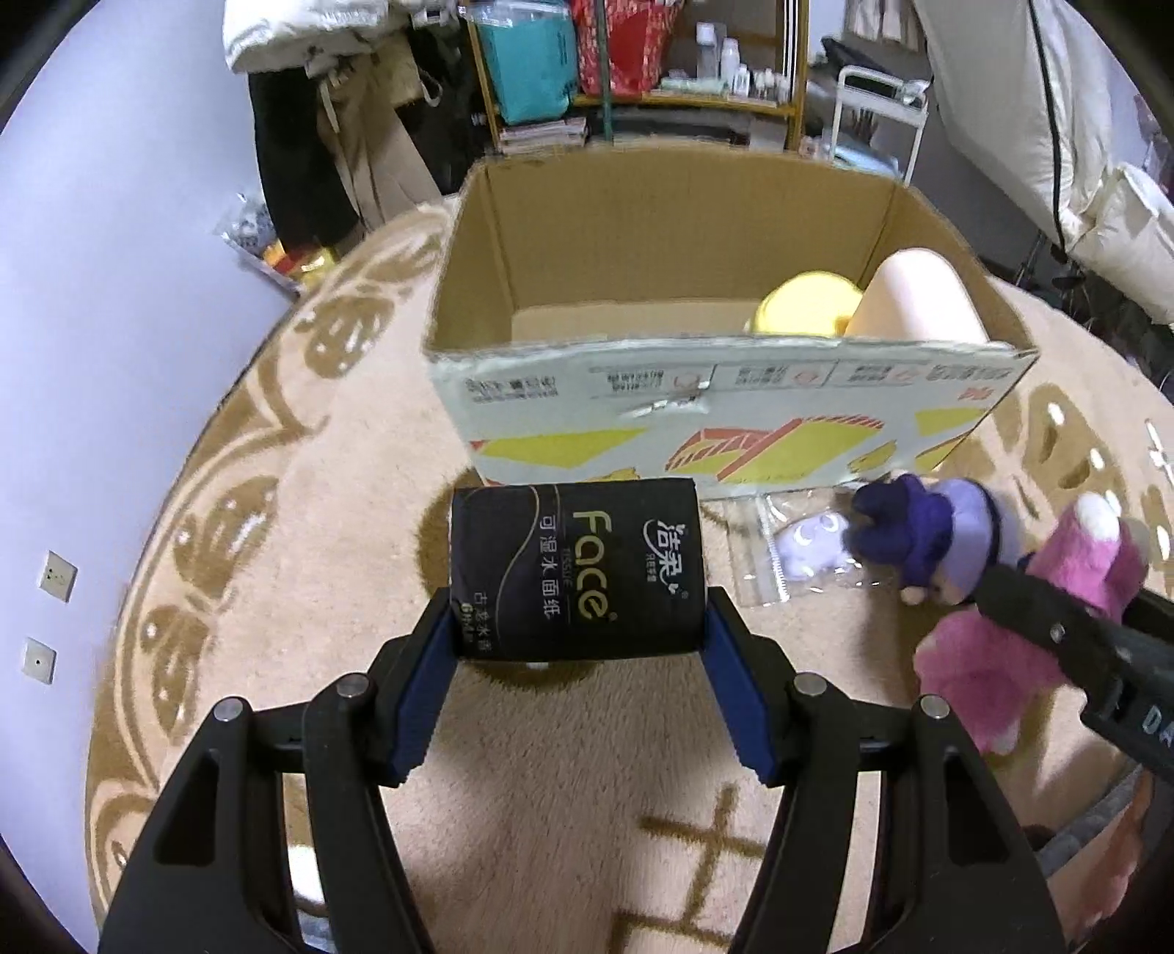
Q1. To get the yellow soft toy over to the black tissue pack, would it have to go right or left in the image?
A1. Left

Q2. To put the open cardboard box at pixel column 734, row 410 at the black tissue pack, which way in the frame must it move? Answer with up or down.
A2. Down

Q3. From the open cardboard box at pixel column 734, row 410 to the yellow soft toy at pixel column 807, row 304: what is the 3D move in camera-relative left/right, up/down and forward/back? Report lengths in inches.
A3. 2.6 inches to the right / 2.6 inches up / 2.3 inches forward

Q4. Is the width of the black tissue pack over 2.6 inches?
A4. Nope

Q5. To end up at the yellow soft toy, does the black tissue pack have to move farther from the camera or closer to it?
A5. Farther

